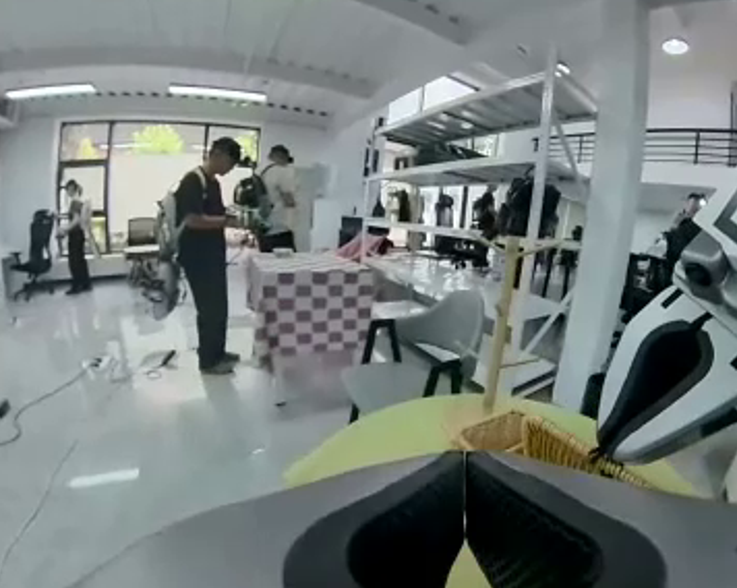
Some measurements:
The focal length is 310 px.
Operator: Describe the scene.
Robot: This is a bright indoor space with a glossy white floor, large windows and tall metal shelving. Several people are standing around, some near a covered table. In the foreground are gripper jaws, a yellow-green round surface with a wicker basket, and a grey chair beyond it.
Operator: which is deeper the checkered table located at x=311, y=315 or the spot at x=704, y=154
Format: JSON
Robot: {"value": "spot at x=704, y=154"}
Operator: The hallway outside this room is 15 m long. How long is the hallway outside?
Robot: The hallway outside is 15 m long.
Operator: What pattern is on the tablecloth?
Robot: Checkered
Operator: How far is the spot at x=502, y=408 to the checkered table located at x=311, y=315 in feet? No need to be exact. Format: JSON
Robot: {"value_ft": 4}
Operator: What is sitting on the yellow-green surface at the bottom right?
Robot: A wicker basket
